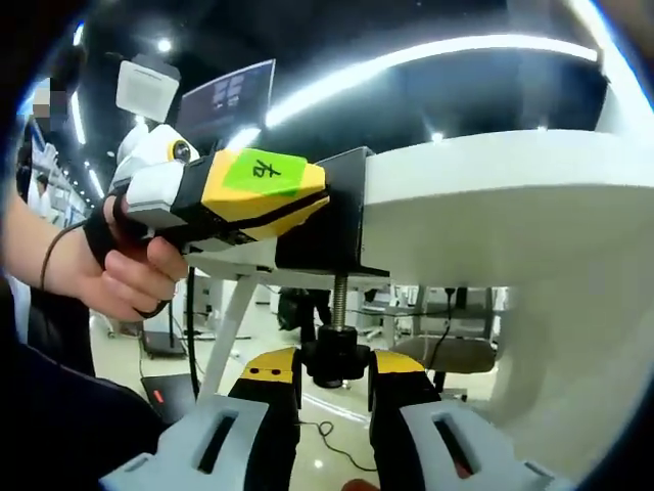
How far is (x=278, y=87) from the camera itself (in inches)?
83.65

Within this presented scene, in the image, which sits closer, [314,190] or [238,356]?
[314,190]

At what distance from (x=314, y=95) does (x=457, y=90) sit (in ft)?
5.83

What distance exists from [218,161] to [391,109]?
3.09 metres

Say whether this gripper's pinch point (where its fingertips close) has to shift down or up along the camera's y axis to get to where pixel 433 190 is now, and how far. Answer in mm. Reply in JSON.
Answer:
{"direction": "up", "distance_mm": 75}

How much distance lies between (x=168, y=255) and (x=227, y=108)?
96.9 cm

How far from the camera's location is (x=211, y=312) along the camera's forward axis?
188.9 centimetres

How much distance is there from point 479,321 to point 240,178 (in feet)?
4.32

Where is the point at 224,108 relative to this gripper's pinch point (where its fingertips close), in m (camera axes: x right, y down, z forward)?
(-0.527, -0.681, 0.613)

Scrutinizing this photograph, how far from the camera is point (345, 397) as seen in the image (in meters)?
1.15

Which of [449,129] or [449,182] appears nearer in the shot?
[449,182]

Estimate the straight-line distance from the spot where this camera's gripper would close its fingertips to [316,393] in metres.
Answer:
1.38

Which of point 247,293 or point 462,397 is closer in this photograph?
point 247,293

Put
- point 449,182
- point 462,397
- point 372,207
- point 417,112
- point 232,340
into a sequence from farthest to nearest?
point 417,112
point 462,397
point 232,340
point 372,207
point 449,182

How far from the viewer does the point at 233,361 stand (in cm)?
150.4

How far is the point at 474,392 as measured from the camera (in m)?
0.99

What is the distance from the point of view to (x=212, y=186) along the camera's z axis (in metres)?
0.08

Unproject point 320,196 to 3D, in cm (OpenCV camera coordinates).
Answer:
(-0.7, -2.1, 9.0)

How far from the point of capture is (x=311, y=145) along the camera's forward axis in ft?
11.13

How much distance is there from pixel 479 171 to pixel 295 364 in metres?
0.11

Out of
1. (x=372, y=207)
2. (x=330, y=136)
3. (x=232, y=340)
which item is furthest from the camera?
(x=330, y=136)

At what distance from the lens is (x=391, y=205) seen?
8.4 centimetres

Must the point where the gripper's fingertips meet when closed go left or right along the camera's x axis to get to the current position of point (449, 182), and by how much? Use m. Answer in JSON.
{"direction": "right", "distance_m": 0.029}

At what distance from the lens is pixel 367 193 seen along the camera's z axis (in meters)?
0.09

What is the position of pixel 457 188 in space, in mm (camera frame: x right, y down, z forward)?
(42, -20, 65)

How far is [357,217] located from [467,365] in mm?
925

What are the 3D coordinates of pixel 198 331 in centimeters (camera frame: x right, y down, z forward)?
(-143.3, 89.2, 177.3)
